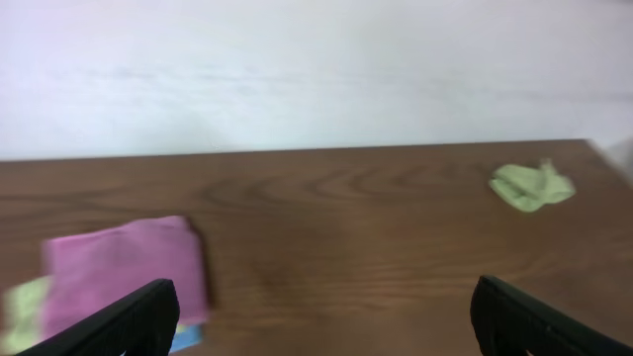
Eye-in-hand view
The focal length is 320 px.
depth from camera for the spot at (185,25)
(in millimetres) 490 millimetres.
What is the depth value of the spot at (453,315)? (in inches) 20.6 inches.
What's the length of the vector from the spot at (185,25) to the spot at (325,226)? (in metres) 0.402 metres.
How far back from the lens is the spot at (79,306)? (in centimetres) 33.6 centimetres.
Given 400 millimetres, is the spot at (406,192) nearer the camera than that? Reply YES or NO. NO.
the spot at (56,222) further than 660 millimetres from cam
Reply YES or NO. NO.
